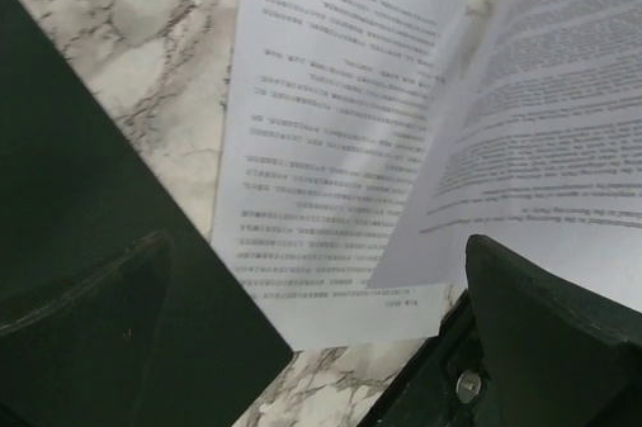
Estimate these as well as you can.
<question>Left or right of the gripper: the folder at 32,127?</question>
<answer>left</answer>
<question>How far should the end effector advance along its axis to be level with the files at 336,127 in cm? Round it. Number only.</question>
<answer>18</answer>
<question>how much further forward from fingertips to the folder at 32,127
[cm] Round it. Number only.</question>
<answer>10</answer>
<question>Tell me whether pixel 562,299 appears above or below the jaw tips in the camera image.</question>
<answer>below</answer>
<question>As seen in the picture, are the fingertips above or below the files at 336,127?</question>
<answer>below</answer>
